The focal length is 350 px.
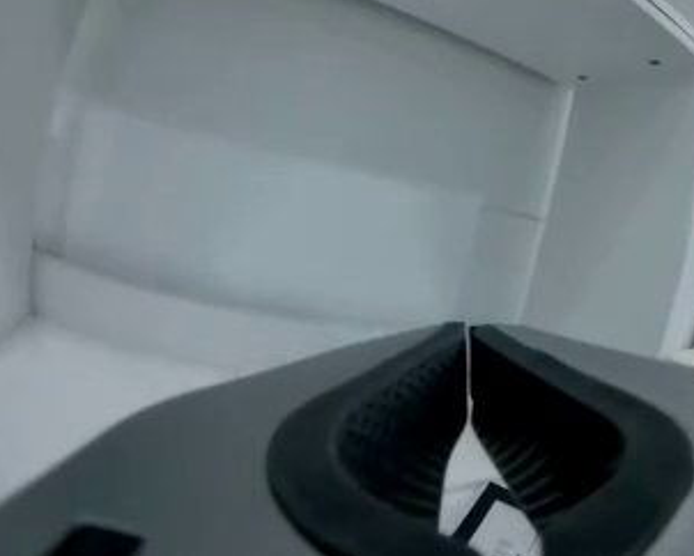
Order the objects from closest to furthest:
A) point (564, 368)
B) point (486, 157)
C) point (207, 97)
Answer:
point (564, 368) → point (207, 97) → point (486, 157)

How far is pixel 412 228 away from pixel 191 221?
0.288 m

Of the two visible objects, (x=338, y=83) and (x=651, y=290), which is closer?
(x=651, y=290)

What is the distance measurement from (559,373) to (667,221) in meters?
0.377

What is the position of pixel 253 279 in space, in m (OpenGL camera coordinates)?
(-0.119, -0.004, -0.478)

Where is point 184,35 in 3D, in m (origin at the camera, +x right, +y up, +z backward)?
(-0.225, 0.277, -0.374)

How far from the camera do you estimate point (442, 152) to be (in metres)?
0.456

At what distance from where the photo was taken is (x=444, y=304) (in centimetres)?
52.4

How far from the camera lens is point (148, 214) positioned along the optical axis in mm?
443

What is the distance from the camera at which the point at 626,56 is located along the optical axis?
10.09 inches

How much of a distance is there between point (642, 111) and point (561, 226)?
0.701 ft

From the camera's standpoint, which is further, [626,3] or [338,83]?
[338,83]

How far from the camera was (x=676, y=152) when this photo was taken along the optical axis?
0.257m

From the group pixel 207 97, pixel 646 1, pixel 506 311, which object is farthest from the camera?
pixel 506 311

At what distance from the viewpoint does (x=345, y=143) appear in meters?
0.440

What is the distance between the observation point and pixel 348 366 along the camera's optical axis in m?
0.090

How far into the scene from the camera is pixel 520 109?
0.440 m

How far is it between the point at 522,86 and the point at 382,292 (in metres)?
0.384

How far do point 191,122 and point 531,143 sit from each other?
49.0 cm

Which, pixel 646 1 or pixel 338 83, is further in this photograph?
pixel 338 83

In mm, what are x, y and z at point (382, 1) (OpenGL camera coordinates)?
(22, 345, -352)

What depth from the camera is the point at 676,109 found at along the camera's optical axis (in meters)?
0.246

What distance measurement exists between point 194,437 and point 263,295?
42.3 cm
